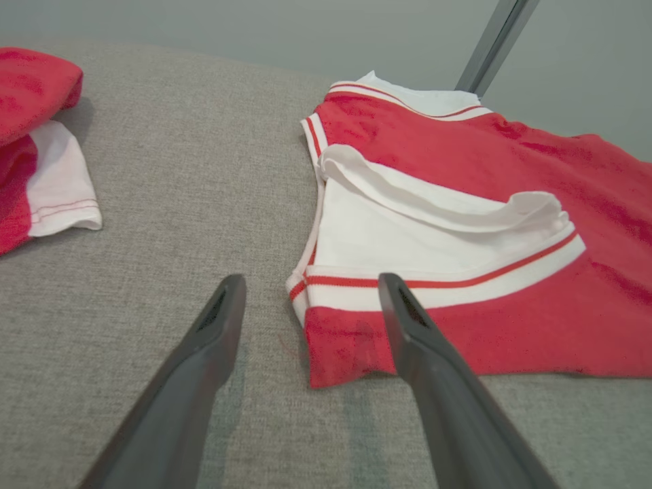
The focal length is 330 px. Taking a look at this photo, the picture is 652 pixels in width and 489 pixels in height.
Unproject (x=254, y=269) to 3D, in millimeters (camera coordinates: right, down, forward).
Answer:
(-33, 12, 153)

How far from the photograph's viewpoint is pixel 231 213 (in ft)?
0.564

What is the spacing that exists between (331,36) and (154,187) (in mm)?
498

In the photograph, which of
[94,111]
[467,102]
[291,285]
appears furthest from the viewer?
[467,102]

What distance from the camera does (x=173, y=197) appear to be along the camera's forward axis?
0.171 metres

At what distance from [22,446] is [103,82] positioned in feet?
0.768

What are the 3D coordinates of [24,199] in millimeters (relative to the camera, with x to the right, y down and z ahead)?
(-133, -20, 140)

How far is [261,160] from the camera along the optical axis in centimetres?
20.5

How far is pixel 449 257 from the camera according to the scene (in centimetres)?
16.3

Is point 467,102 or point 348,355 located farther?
point 467,102

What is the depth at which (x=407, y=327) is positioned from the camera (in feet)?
0.274

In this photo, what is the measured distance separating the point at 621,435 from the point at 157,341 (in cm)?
20.9

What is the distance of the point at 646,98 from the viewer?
0.652 meters

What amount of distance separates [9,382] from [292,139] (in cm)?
19.1

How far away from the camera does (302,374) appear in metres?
0.128

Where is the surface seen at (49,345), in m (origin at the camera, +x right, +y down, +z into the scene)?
(-0.102, 0.037, 0.116)

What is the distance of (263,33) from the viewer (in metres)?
0.541

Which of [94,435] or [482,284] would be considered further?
[482,284]

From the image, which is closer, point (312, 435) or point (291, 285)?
point (312, 435)

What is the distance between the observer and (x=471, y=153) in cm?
24.5

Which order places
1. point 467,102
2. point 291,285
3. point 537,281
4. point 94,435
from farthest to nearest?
point 467,102
point 537,281
point 291,285
point 94,435

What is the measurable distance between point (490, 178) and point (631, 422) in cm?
15.6

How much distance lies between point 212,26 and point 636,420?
662 millimetres
